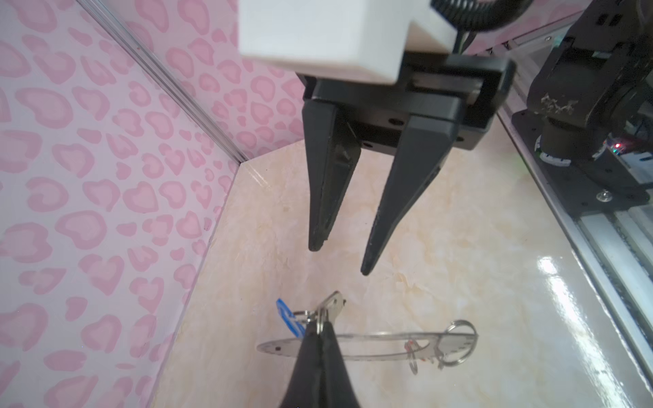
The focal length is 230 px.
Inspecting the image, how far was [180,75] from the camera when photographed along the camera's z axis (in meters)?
0.639

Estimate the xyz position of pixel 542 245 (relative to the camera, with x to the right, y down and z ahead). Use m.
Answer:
(0.292, 0.050, 0.296)

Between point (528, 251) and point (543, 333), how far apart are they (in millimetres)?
93

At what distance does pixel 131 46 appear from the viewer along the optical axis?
0.562 m

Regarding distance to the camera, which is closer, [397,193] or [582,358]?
[397,193]

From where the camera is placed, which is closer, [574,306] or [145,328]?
[574,306]

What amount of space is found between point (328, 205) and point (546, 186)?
1.230 feet

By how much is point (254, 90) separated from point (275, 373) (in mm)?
641

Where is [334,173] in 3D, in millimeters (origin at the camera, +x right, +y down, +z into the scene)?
(9, -16, 132)

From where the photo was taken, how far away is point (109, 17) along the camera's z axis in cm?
52.6

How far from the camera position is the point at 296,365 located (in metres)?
0.071

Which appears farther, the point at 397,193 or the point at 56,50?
the point at 56,50

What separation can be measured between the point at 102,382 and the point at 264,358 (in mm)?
314

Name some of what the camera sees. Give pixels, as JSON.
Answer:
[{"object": "blue-tag keys", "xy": [287, 318]}]

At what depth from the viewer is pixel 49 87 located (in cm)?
43.6

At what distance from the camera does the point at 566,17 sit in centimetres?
46.9

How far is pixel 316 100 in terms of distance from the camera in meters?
0.118

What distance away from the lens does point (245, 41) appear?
0.051 meters
